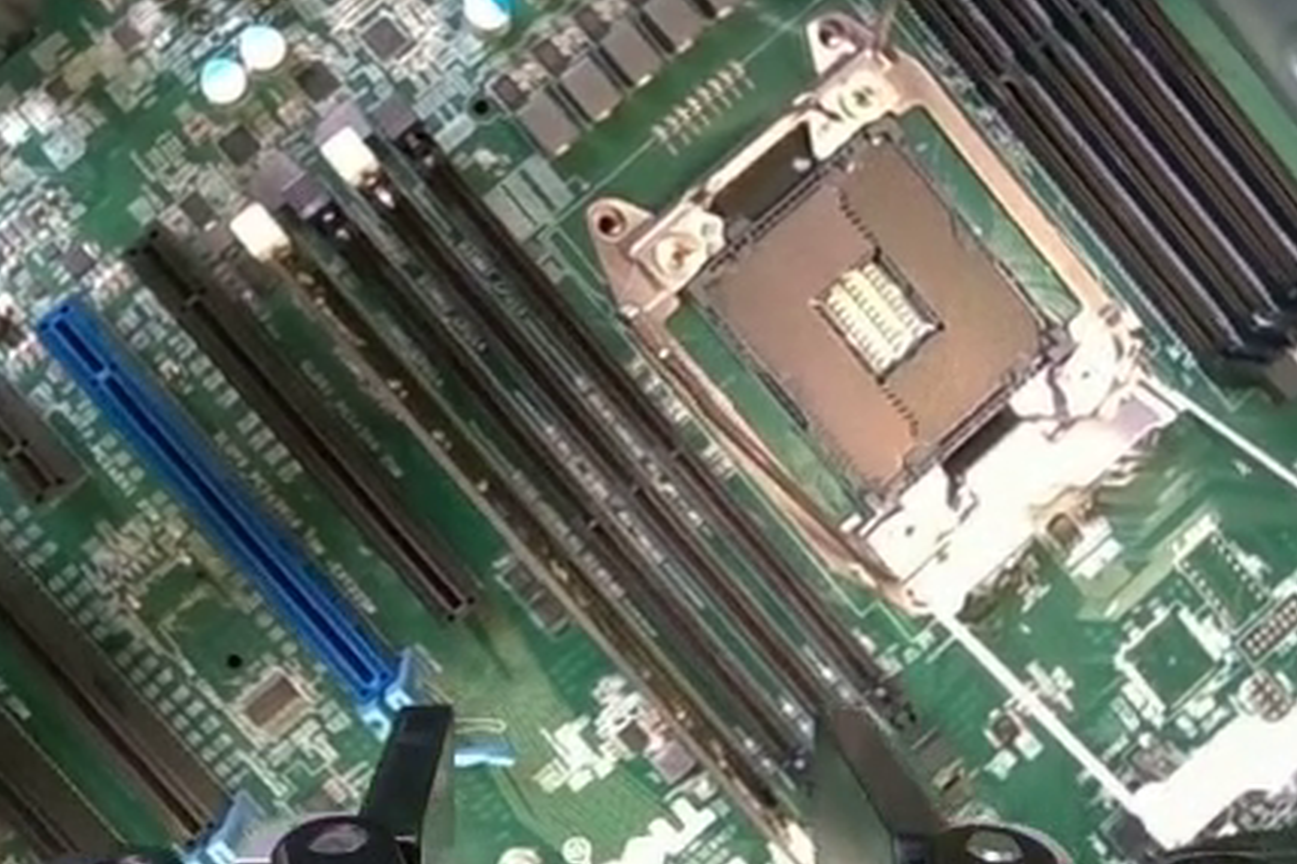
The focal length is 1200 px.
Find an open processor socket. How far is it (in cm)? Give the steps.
Position in the image: (892, 313)
Opposite edges: (742, 153), (1044, 517)
Span in the image = sqrt((1044 - 742)**2 + (517 - 153)**2) = 473 px
Real span ~ 9.0 cm
Distance = focal length * real span / span in the image = 1200 * 9.0 / 473 = 22.8 cm
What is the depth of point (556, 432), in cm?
22.5
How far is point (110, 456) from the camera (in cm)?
22.0
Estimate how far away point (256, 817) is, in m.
0.220
